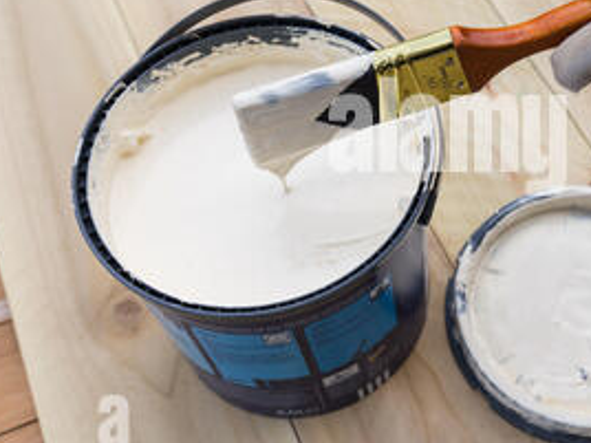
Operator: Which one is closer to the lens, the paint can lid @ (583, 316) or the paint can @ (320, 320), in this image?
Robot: Pretty sure it's the paint can.
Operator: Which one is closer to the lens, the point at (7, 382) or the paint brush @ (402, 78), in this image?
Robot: Pretty sure it's the paint brush @ (402, 78).
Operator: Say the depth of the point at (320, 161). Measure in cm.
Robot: Around 69.5cm.
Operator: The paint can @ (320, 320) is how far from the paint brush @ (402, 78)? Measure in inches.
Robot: Just about 4.7in.
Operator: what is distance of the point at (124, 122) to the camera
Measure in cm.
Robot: It's 68.8cm away.
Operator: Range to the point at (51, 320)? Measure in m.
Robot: That's 0.759m.
